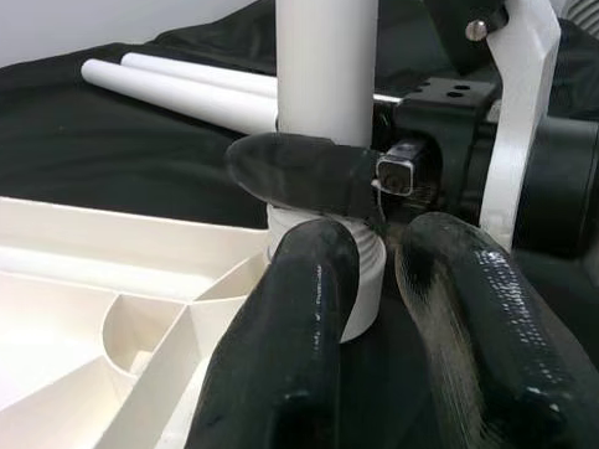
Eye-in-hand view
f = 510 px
estimated depth of the point at column 13, row 284:
242mm.
depth to the point at column 108, row 61:
537mm.
closest to lens, the point at column 202, row 237 or the point at column 330, row 143:
The point at column 330, row 143.
distance the point at column 202, row 237 to the point at column 13, row 284:
91mm.
the point at column 158, row 257 camera distance:
244mm.
distance between the point at column 330, row 143 and the point at column 108, row 61:
453mm.
measured depth of the point at column 299, row 50:
164mm.
